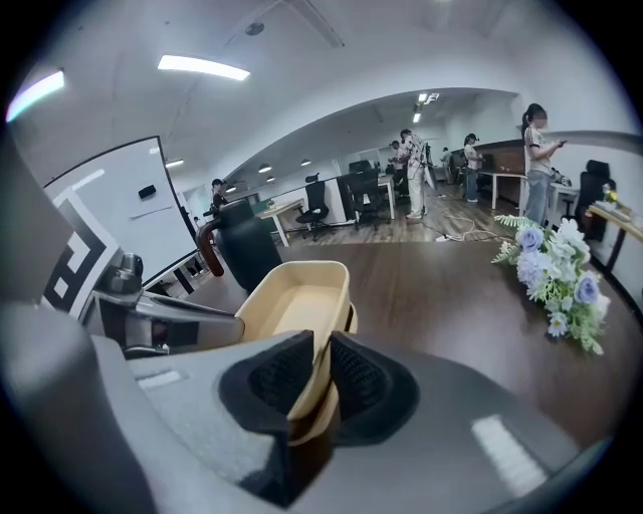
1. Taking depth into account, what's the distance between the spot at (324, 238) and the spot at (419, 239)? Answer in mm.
1547 mm.
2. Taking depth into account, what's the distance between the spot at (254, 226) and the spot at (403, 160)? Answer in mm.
3017 mm.
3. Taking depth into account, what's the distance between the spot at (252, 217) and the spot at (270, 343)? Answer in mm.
320 mm.
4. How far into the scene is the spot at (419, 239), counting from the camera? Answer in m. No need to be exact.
1.78 m.
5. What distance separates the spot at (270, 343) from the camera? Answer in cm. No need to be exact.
8 cm.
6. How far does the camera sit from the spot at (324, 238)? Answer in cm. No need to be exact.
269 cm.
